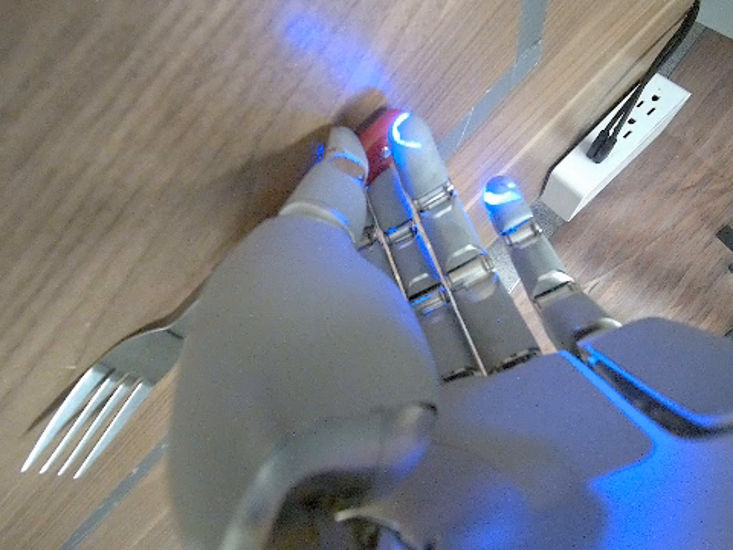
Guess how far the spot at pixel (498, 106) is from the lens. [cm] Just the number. 20.6
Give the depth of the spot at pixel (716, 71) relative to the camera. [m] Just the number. 0.443
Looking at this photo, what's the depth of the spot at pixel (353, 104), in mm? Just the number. 132
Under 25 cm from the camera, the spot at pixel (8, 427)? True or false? True
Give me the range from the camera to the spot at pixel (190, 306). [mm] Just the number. 148
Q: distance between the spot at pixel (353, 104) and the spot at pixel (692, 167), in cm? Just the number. 53.4
